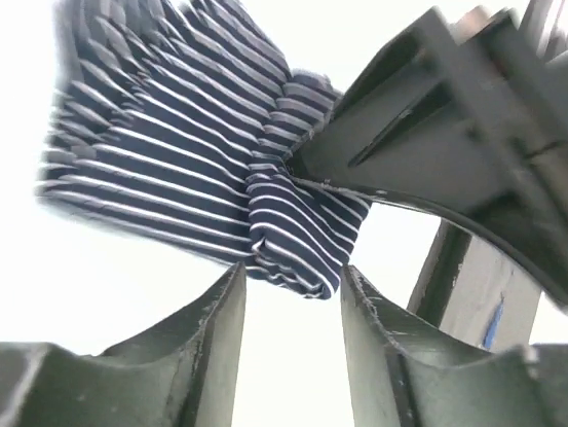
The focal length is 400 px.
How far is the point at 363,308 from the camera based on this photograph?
0.331ft

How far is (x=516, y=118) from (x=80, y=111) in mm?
154

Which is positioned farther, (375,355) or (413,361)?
(375,355)

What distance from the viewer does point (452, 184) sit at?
13.7cm

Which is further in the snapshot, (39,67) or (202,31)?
(202,31)

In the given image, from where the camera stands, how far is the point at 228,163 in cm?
18.1

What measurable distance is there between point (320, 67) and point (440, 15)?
10.2 centimetres

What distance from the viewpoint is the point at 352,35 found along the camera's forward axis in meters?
0.25

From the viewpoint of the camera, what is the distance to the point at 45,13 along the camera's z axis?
0.15 metres

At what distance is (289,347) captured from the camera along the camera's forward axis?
204 mm

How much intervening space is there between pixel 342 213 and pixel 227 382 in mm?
107

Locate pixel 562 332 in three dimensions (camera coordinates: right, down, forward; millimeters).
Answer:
(272, 116, 375)

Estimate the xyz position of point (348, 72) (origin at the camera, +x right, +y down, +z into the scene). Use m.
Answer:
(0.039, -0.085, 0.245)

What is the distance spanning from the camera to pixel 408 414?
0.06 m

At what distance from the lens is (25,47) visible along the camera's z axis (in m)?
0.15

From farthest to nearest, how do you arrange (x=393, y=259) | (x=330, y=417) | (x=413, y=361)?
1. (x=393, y=259)
2. (x=330, y=417)
3. (x=413, y=361)

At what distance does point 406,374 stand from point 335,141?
123 millimetres

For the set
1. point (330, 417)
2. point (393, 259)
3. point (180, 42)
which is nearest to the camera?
point (180, 42)

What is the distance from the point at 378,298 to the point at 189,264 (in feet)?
0.32

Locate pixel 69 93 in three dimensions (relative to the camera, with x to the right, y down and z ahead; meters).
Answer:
(-0.082, -0.046, 0.156)

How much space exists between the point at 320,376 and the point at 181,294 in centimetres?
9.2

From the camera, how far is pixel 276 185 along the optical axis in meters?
0.18

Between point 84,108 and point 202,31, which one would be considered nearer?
point 84,108
